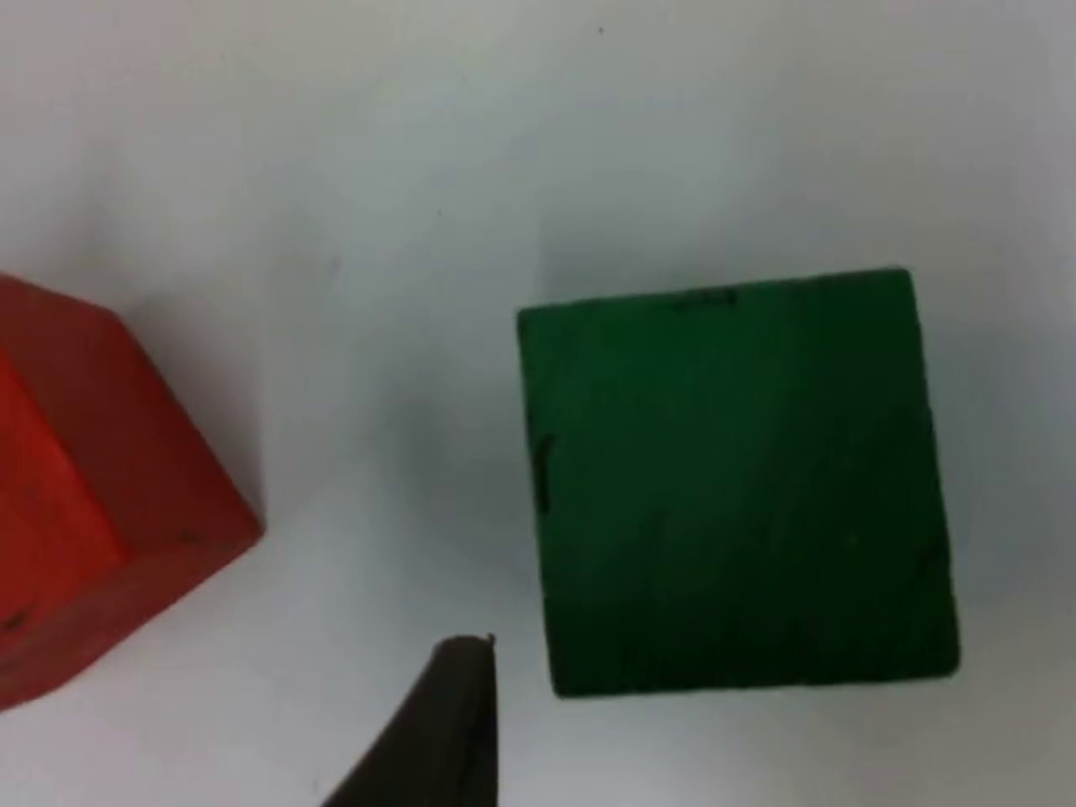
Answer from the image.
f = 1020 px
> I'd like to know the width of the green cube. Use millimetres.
roughly 47 mm
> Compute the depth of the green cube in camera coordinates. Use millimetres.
roughly 121 mm
